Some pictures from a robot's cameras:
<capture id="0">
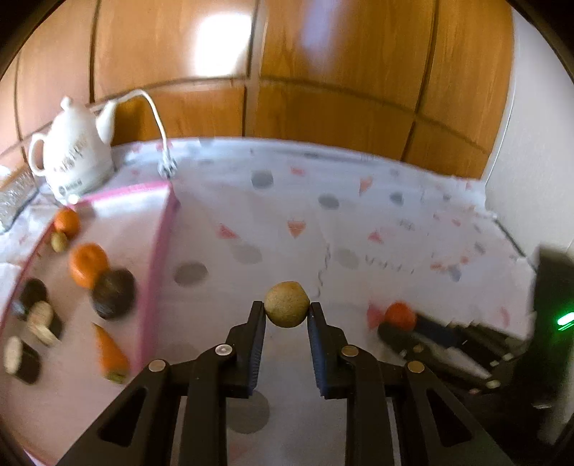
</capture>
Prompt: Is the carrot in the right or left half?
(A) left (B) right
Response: (A)

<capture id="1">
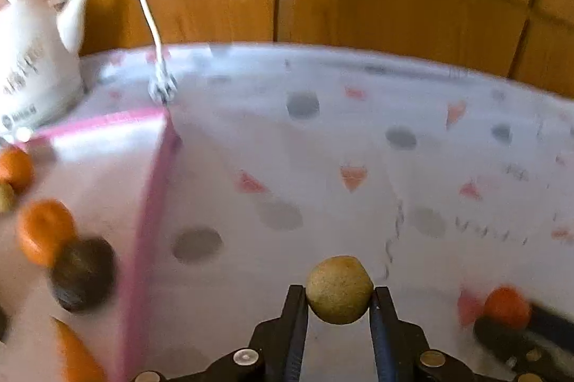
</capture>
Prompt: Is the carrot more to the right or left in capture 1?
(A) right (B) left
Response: (B)

